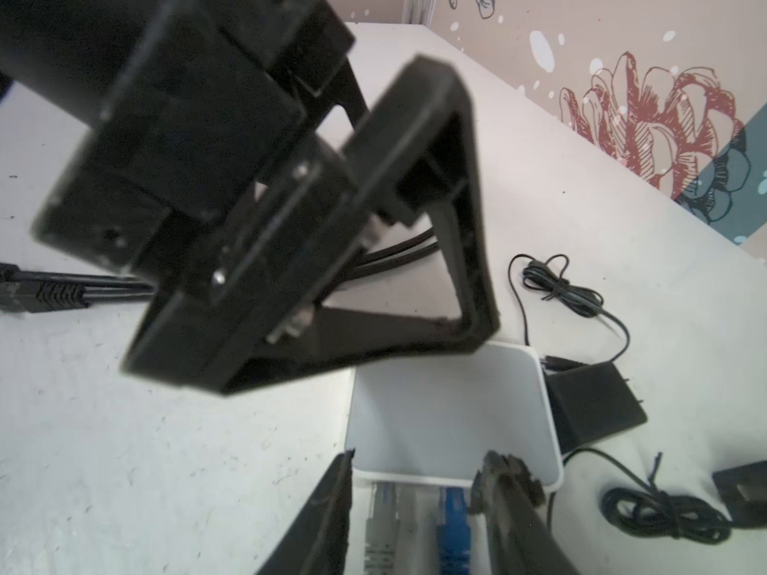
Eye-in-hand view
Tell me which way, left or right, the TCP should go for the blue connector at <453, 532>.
My answer: right.
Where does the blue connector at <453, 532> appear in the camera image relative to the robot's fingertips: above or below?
In the camera image, the blue connector at <453, 532> is below the robot's fingertips.
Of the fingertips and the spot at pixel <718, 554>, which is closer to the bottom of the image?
The spot at pixel <718, 554> is closer to the bottom edge than the fingertips.
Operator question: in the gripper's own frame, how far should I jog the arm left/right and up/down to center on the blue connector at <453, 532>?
Shift 0.6 inches to the right and 2.3 inches down.
